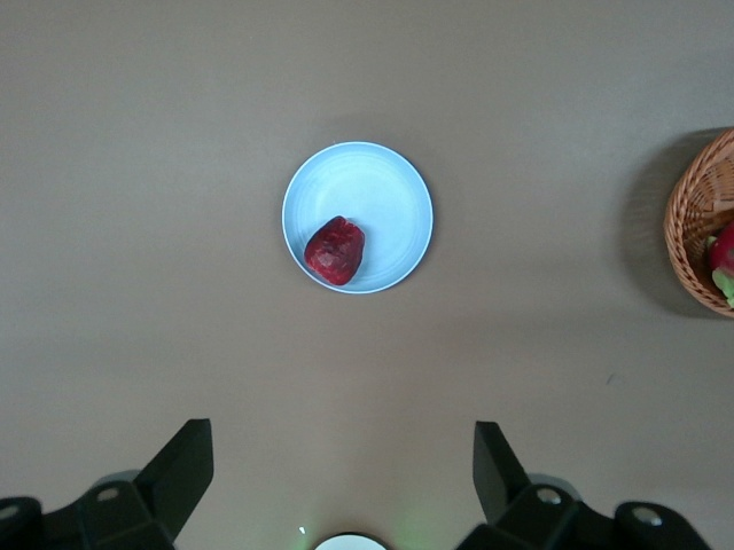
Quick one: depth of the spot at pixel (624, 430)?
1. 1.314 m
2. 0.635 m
2
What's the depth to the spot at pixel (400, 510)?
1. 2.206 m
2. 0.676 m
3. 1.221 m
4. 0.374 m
2
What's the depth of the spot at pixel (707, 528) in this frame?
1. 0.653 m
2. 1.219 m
1
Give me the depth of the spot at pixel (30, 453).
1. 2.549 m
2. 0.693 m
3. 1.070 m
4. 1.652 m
2
